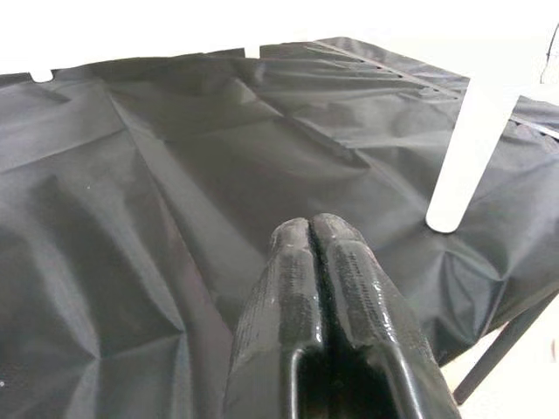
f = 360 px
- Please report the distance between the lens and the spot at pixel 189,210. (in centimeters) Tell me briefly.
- 29.4 centimetres, roughly.
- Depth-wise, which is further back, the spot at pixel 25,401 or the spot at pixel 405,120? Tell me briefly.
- Farther: the spot at pixel 405,120
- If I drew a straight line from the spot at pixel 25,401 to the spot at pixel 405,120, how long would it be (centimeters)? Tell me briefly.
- Somewhere around 41.4 centimetres.
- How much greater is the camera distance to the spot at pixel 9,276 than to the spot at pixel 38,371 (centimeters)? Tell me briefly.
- About 4.3 centimetres further away.
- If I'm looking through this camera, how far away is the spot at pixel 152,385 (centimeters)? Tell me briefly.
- I'd estimate 19.4 centimetres.
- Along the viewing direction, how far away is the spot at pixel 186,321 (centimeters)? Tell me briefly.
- Approximately 22.0 centimetres.
